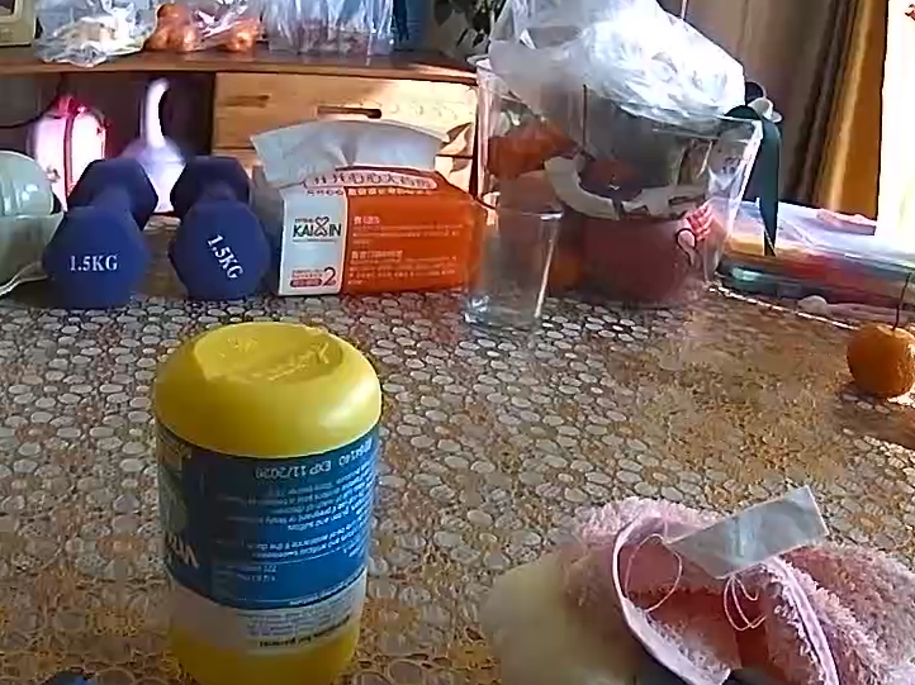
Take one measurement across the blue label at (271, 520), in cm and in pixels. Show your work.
Physical span ≈ 5.6 cm
Edge pixels: (162, 518), (370, 522)
Apparent span = √((370 − 162)² + (522 − 518)²) = 208 px
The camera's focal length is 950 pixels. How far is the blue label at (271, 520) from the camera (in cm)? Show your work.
Distance = focal length × physical span / apparent span = 950 × 5.6 / 208 = 25.6 cm
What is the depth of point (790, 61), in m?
1.60
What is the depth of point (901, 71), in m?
1.39
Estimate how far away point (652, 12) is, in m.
0.56
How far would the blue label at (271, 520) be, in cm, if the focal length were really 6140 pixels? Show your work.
Distance = focal length × physical span / apparent span = 6140 × 5.6 / 208 = 165.3 cm
